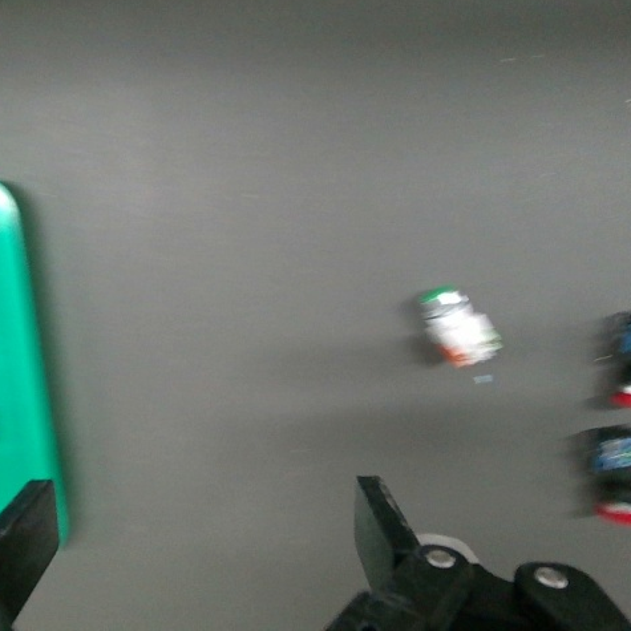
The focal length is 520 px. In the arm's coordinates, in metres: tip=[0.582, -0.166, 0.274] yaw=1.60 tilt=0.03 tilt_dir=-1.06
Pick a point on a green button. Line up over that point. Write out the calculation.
Green button: pixel (439, 295)
Spot straight below the gripper: (237, 357)
Error right in the image ~ 0.162 m
Error up in the image ~ 0.052 m
Image right, in the arm's axes = (cos(yaw), sin(yaw)) = (cos(1.60), sin(1.60)) = (-0.029, 1.000)
Image up, in the arm's axes = (-sin(yaw), cos(yaw)) = (-1.000, -0.029)
Move = error right * image right + error up * image up = 0.162 * (-0.029, 1.000) + 0.052 * (-1.000, -0.029) = (-0.057, 0.160) m
Target = tip + move = (0.582, -0.166) + (-0.057, 0.160) = (0.525, -0.006) m
Length of the move = sqrt((-0.057)**2 + 0.160**2) = 0.170 m
Lined up before moving (within 0.02 m)? 0.170 >= 0.02, so no
